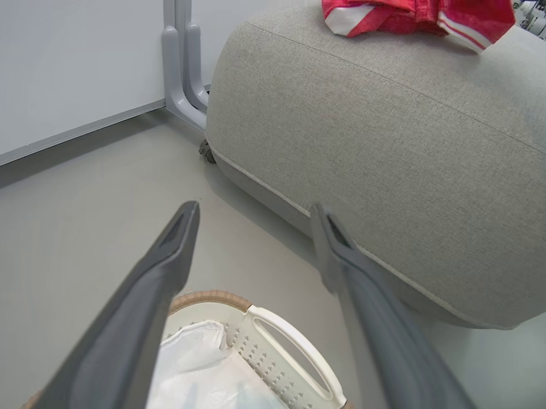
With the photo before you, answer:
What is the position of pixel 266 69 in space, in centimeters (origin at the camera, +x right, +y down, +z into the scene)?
(-0.9, -19.1, 39.4)

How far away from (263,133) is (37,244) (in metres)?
0.429

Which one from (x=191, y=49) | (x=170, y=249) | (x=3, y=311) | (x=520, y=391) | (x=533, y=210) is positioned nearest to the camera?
(x=170, y=249)

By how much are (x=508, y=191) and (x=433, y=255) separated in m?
0.110

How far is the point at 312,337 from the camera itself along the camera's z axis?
1.430ft

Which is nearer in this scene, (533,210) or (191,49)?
(533,210)

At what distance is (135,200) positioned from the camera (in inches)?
21.54

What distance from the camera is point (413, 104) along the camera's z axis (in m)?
0.327

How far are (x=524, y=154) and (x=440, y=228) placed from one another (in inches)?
4.35

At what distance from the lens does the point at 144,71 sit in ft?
1.990

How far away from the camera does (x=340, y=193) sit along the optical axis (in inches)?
15.84

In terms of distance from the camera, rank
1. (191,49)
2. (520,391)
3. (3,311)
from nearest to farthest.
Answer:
(3,311), (520,391), (191,49)

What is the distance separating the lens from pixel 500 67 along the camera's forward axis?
13.77 inches

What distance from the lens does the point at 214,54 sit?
2.459 feet

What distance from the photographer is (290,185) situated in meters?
0.451

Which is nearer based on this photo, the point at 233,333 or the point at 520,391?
the point at 233,333

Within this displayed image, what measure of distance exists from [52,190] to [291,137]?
1.604 ft

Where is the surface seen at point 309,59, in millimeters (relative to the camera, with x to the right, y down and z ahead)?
(47, -190, 369)

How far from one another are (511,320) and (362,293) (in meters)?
0.417

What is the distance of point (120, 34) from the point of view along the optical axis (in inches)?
20.46

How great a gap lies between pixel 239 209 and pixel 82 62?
1.367 feet

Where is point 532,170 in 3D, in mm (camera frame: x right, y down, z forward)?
(264, -35, 293)

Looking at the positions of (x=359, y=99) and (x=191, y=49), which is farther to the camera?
(x=191, y=49)
